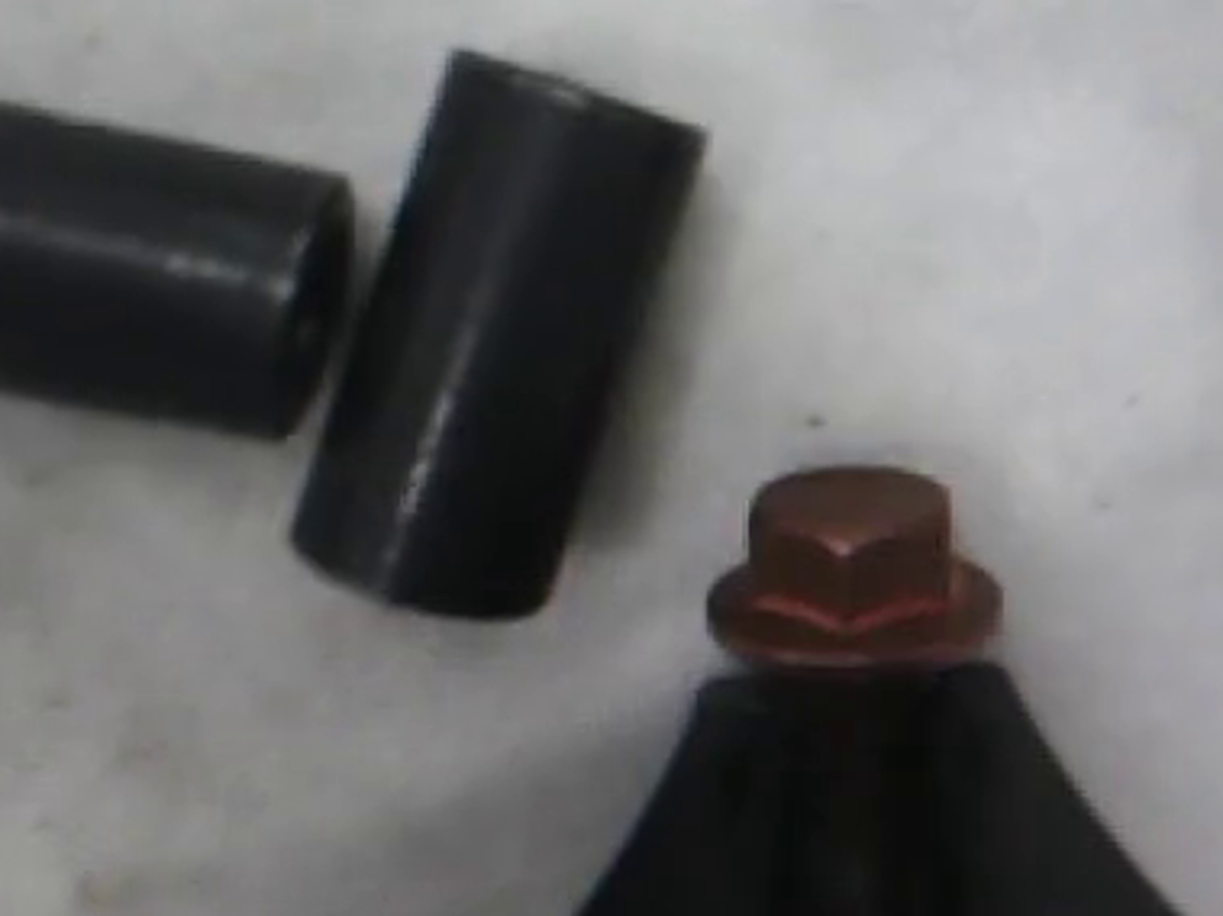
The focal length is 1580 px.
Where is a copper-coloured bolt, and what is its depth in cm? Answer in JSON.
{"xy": [856, 569], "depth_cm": 10.0}
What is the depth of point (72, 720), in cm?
11.0
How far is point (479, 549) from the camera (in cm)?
9.6
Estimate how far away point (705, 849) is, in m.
0.091
